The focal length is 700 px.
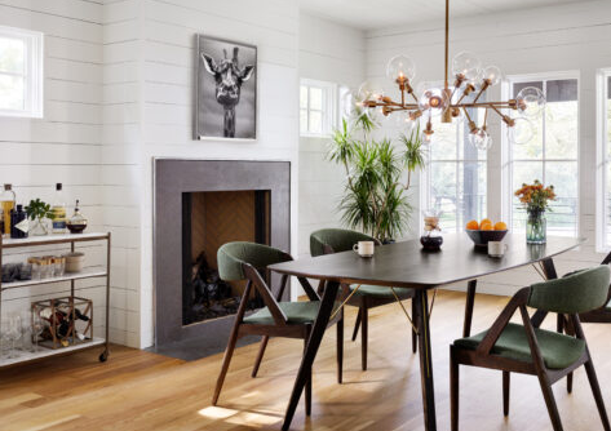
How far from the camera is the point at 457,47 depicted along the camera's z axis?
695 cm

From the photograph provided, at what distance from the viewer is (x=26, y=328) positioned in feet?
14.3

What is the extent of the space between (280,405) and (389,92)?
4.55 metres

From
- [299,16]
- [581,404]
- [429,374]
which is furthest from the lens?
[299,16]

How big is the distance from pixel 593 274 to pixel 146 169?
3011 millimetres

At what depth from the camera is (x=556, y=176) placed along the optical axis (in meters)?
6.45

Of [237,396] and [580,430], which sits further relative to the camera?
[237,396]

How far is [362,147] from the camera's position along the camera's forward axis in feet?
23.6

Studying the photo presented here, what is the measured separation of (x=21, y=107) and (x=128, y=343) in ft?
5.62

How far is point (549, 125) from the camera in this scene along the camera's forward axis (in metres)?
6.47

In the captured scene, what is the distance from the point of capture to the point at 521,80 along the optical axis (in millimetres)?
6617

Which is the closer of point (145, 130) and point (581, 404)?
point (581, 404)

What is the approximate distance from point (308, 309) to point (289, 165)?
93.3 inches

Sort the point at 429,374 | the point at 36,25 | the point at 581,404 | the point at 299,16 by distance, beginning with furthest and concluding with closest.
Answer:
the point at 299,16 → the point at 36,25 → the point at 581,404 → the point at 429,374

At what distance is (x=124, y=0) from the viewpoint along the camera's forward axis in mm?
4785

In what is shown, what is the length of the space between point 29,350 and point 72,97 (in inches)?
66.4

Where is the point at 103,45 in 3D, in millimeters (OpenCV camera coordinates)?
(-1391, -1174, 4916)

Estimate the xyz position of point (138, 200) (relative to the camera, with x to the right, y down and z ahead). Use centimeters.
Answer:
(-112, -10, 474)

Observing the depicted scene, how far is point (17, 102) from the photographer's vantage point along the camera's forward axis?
14.8 feet

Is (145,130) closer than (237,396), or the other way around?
(237,396)

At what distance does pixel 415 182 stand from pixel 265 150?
223cm

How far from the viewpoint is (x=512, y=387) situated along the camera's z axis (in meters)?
3.84

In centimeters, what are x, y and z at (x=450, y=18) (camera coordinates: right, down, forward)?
(140, -191, 674)
